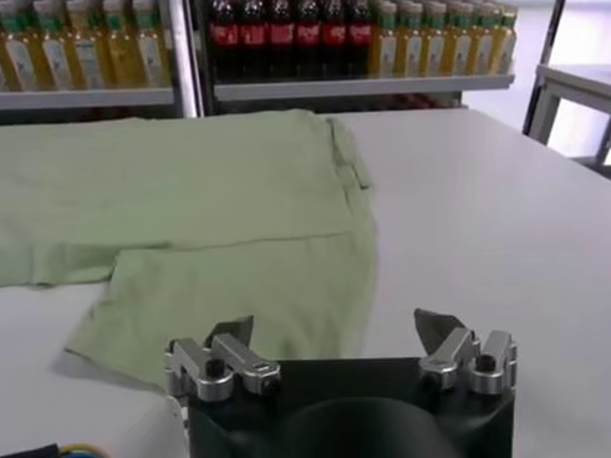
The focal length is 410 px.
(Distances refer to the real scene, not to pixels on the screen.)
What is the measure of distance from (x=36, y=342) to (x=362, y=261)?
0.223 metres

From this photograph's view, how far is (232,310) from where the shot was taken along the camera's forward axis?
0.275m

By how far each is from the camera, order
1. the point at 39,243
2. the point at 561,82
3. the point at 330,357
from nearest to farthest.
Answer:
1. the point at 330,357
2. the point at 39,243
3. the point at 561,82

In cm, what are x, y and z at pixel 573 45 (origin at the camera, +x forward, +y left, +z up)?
(182.5, -125.0, 85.6)

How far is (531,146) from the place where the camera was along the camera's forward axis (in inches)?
20.80

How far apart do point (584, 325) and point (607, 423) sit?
73mm

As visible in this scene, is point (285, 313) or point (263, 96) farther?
point (263, 96)

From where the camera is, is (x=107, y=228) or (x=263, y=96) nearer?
(x=107, y=228)

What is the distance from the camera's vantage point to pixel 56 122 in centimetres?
128.0

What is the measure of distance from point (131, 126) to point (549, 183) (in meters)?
0.547

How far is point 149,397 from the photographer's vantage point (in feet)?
0.720

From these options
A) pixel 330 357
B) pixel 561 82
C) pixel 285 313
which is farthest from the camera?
pixel 561 82

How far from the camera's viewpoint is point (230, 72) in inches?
43.47

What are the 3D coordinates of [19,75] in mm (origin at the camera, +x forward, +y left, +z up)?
(1023, 695, 373)

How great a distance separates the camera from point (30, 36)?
3.289 feet

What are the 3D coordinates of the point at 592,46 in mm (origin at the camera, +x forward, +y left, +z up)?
(1849, -1365, 864)

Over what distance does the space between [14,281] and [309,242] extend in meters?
0.218

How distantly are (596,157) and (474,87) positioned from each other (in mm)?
1578

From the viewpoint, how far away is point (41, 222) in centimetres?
36.5

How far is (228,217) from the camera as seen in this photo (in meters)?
0.377

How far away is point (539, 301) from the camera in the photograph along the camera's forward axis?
0.274 metres

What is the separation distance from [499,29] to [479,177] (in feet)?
3.105
